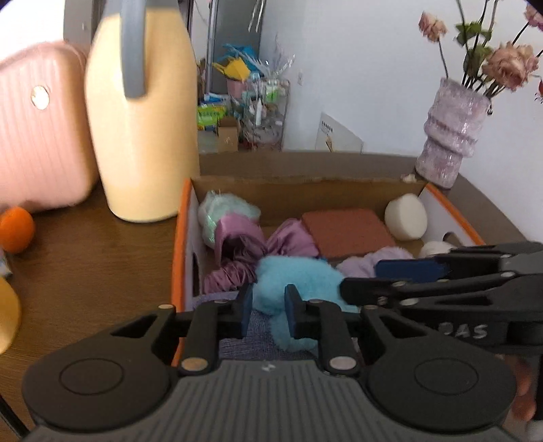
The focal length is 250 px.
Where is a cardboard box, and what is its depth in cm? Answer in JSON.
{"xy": [229, 129], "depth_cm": 183.7}
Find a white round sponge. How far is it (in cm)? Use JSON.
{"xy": [406, 218], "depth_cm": 28.8}
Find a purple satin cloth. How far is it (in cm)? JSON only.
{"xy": [242, 244], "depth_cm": 20.0}
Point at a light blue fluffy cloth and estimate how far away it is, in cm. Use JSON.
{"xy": [315, 278], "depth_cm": 18.2}
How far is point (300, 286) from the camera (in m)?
0.17
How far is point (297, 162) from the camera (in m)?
0.45
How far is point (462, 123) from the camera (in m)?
0.37
